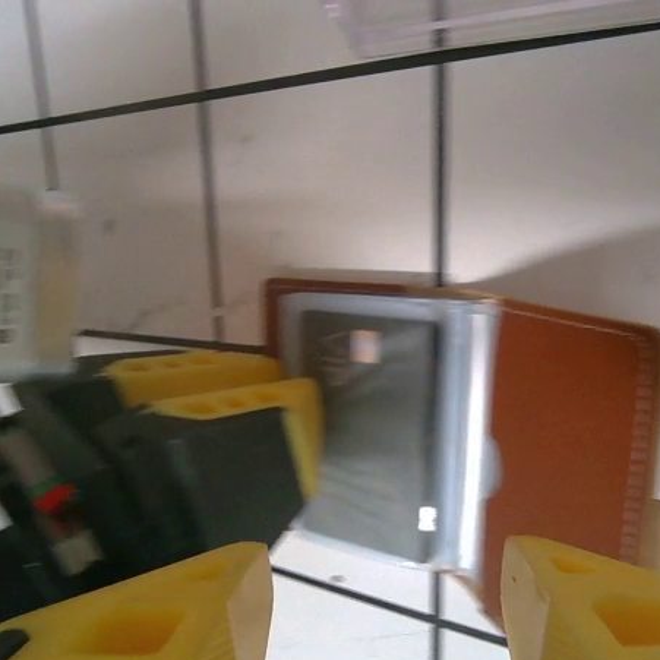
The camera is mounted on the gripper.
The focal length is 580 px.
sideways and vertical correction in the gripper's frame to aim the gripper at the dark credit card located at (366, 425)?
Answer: left by 0.5 centimeters and down by 3.9 centimeters
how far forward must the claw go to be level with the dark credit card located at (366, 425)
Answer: 10.3 centimeters
